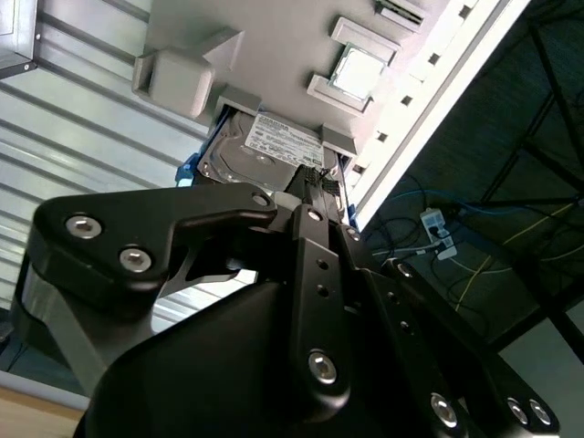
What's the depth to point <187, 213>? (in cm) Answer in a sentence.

From the viewpoint of this photo, point <187, 213> is 9.1 centimetres away.

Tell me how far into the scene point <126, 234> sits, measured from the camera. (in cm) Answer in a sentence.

The camera sees point <126, 234> at a depth of 7.6 centimetres.

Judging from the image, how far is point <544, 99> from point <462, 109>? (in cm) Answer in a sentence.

The distance separating point <544, 99> and point <462, 109> is roughly 24.0 centimetres.

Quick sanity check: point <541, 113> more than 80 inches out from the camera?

no

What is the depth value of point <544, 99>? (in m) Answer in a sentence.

Measured from the camera, point <544, 99> is 1.090 metres away.

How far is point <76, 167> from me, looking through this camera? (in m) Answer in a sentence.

The distance from the camera to point <76, 167> is 0.382 metres.

